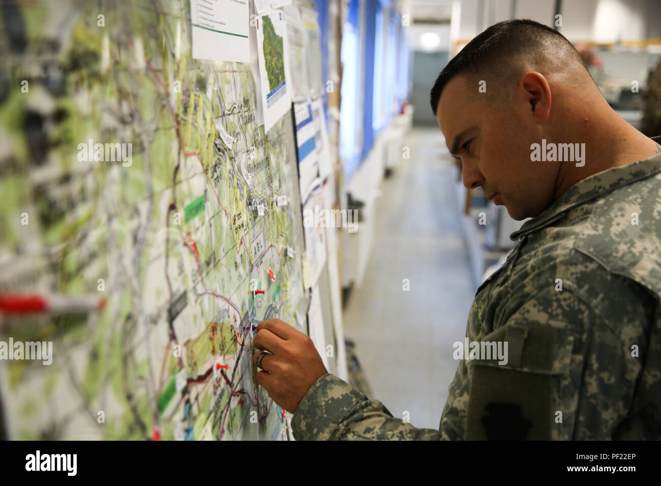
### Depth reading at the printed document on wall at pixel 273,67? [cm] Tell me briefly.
Maybe 111.8 centimeters.

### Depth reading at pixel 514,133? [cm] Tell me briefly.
Maybe 92.1 centimeters.

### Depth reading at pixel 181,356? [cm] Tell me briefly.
Maybe 77.2 centimeters.

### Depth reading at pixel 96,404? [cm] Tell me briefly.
Maybe 64.9 centimeters.

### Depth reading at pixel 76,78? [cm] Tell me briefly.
Maybe 62.1 centimeters.

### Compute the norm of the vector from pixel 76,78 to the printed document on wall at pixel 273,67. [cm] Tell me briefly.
roughly 53.3 centimeters

